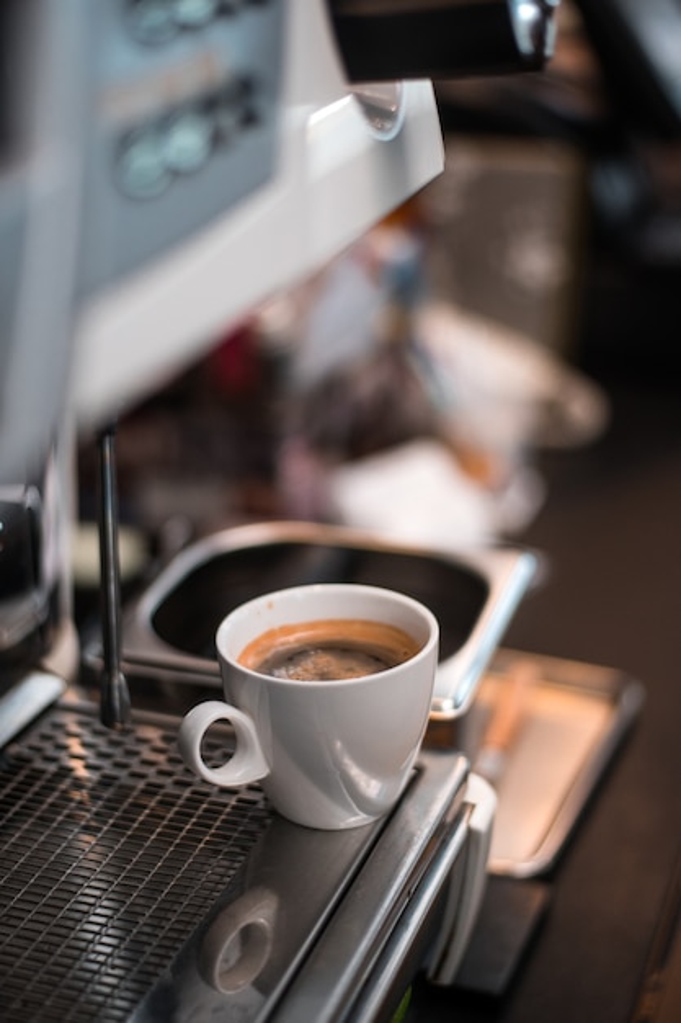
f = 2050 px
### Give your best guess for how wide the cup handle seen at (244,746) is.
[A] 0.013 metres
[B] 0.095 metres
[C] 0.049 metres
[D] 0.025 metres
D

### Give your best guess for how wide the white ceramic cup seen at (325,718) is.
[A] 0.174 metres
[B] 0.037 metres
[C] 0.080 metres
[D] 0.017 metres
C

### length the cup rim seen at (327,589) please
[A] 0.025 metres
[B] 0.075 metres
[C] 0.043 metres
B

